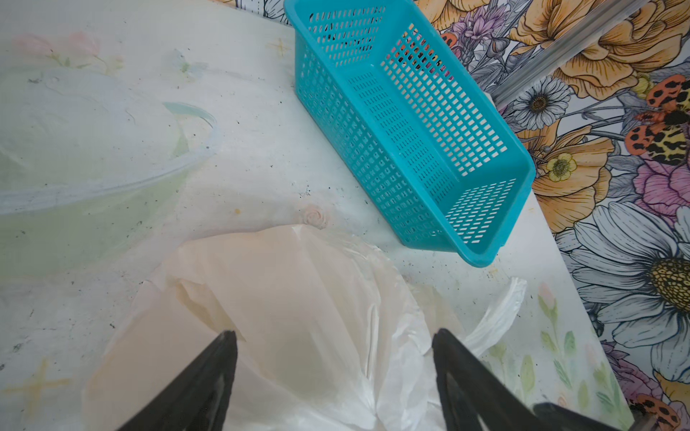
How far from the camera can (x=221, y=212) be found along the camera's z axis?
0.259m

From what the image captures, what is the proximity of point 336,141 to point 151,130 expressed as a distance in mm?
212

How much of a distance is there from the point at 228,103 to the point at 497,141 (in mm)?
421

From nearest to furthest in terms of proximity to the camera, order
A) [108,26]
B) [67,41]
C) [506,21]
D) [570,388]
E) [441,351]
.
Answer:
[441,351] < [67,41] < [108,26] < [570,388] < [506,21]

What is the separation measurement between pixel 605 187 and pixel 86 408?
87.4 cm

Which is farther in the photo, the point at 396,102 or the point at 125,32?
the point at 396,102

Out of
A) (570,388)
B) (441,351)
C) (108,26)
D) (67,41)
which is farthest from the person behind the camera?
(570,388)

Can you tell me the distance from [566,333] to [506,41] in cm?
58.8

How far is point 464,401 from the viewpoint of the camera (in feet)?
0.240

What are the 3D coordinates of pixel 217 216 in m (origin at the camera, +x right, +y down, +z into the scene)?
(-0.127, 0.008, 0.256)

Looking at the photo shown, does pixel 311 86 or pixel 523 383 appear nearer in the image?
pixel 311 86

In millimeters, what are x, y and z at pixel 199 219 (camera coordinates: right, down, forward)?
(-141, 10, 247)

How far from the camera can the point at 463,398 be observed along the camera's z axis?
0.241 feet

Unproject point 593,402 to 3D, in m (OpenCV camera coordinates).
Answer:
(0.439, 0.311, 0.415)

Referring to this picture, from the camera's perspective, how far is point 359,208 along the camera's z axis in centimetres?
34.2

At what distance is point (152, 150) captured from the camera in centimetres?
25.1

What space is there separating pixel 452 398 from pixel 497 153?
17.02 inches

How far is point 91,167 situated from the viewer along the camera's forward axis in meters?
0.223

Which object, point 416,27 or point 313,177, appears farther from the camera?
point 416,27

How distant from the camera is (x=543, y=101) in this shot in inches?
25.11

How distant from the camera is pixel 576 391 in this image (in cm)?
40.6

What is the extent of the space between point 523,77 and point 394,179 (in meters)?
0.637

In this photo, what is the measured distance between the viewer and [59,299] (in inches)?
7.28
